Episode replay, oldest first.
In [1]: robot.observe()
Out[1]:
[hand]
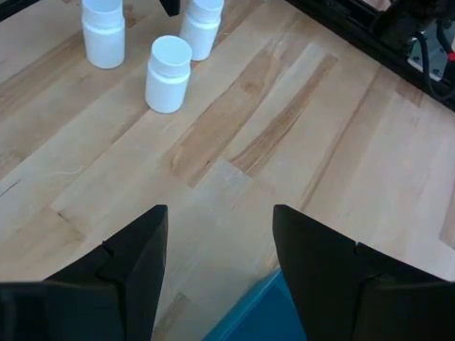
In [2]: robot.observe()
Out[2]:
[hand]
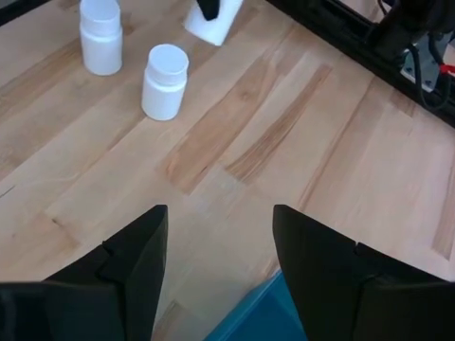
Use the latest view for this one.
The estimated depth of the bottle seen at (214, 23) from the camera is 28cm.
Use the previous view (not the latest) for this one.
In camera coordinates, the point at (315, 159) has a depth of 35cm.
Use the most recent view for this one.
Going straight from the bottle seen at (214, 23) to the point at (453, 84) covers 39cm.
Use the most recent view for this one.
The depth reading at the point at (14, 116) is 28cm.
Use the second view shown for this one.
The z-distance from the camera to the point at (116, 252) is 7cm.
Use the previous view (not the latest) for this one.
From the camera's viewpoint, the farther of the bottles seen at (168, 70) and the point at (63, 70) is the point at (63, 70).
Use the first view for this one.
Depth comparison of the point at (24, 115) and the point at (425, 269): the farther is the point at (425, 269).
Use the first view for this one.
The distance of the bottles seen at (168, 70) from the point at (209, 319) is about 21cm.
